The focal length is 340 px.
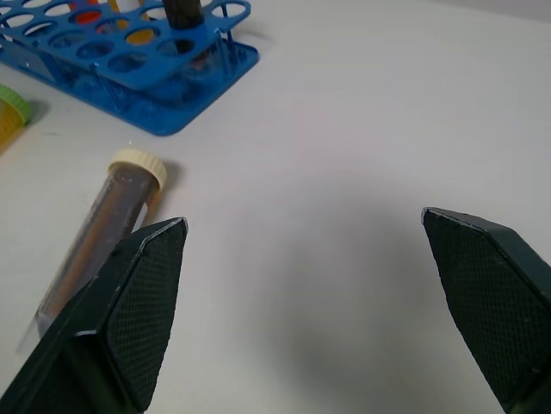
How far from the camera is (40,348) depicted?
0.181 feet

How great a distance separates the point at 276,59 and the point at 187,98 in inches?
3.78

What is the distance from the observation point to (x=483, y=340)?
0.073m

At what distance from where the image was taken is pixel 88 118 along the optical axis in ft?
0.926

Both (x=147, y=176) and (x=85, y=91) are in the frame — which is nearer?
(x=147, y=176)

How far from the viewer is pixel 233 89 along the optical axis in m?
0.293

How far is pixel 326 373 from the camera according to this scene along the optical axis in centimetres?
14.5

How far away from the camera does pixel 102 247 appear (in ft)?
0.577

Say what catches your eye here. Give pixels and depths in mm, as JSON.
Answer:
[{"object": "brown tube", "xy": [99, 237], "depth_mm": 178}]

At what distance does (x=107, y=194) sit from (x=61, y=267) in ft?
0.148

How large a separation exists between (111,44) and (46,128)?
0.088 meters

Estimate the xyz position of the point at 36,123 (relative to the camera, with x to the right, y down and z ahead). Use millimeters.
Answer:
(-196, -69, 283)

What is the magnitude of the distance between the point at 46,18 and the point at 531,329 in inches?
15.62

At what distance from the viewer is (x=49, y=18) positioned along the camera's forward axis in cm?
30.3

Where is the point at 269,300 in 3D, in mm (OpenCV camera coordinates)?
(-1, 47, 171)

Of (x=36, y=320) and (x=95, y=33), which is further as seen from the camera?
(x=95, y=33)

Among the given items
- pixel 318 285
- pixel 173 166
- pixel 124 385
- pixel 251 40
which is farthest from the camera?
pixel 251 40

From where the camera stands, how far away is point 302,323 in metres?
0.162
